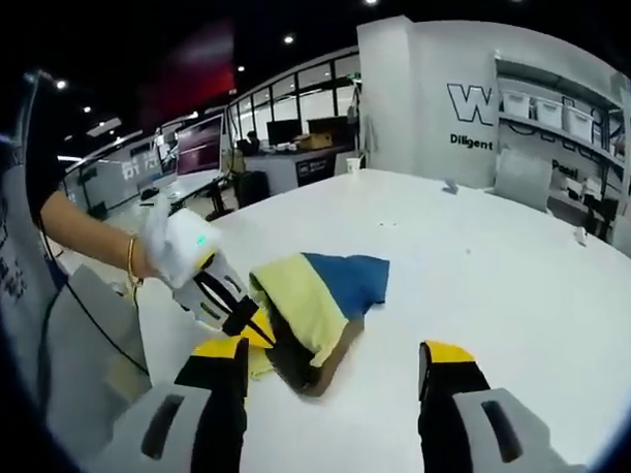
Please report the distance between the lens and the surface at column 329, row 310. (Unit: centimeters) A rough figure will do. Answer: About 26 centimeters
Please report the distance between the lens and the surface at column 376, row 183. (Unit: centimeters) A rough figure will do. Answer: About 90 centimeters
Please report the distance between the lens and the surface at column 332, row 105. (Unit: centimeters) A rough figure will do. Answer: About 350 centimeters
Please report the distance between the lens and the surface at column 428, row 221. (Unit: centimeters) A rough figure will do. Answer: About 54 centimeters
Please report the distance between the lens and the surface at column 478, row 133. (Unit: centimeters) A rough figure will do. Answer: About 173 centimeters
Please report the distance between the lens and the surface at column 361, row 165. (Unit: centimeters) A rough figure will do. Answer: About 271 centimeters
